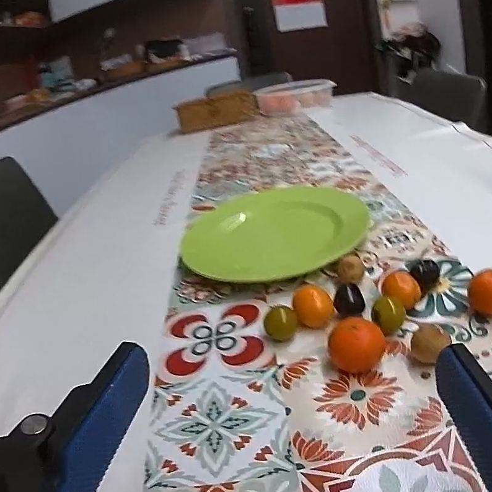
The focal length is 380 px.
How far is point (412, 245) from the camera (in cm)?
38.9
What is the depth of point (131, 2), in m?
1.786
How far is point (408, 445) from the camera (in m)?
0.196
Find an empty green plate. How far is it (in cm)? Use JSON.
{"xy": [275, 233], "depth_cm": 45.0}
